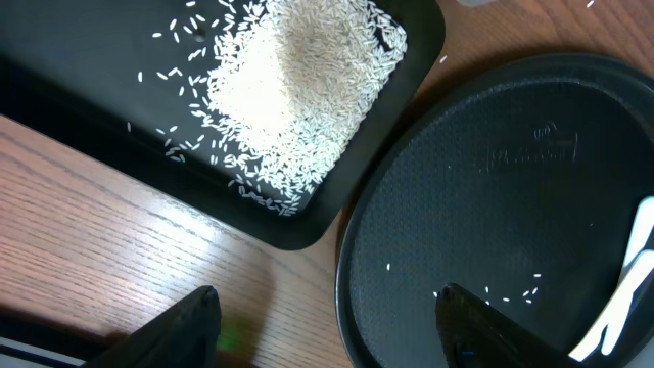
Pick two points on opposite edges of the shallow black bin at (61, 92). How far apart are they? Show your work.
Physical size: about 22.0 cm
Edge pixels: (26, 125), (392, 125)
Apparent size = 392 - 26 = 366 px
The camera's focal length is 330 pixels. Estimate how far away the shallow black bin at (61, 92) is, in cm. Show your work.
Distance from the camera = focal length * physical size / apparent size = 330 * 22.0 / 366 = 19.8 cm
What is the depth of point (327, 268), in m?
0.284
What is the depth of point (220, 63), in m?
0.223
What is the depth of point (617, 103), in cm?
28.5
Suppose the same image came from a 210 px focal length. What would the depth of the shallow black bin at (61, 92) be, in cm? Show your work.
Distance from the camera = focal length * physical size / apparent size = 210 * 22.0 / 366 = 12.6 cm
